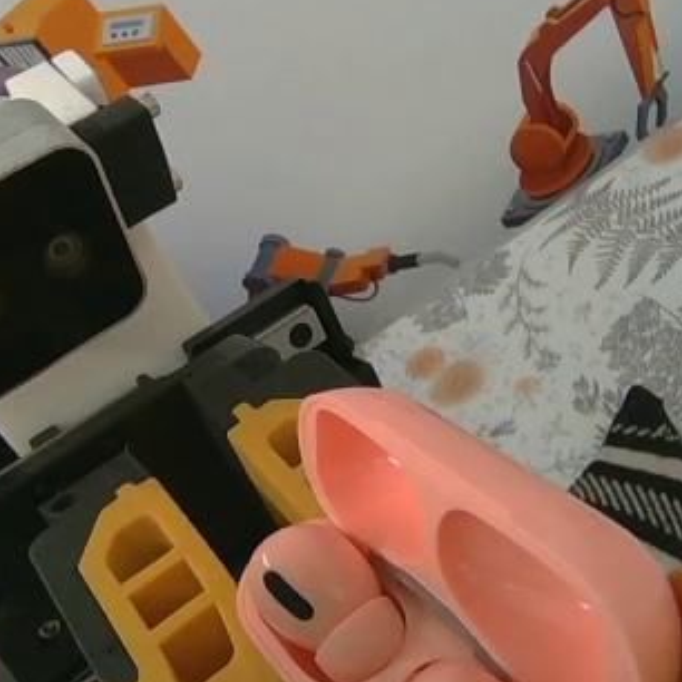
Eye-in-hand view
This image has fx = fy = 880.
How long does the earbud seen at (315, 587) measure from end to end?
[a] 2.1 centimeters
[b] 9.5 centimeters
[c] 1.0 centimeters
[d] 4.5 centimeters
a
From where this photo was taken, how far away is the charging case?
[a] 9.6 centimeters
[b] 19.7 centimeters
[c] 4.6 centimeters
a
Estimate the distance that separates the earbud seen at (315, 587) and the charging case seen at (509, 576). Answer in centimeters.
2.6 centimeters
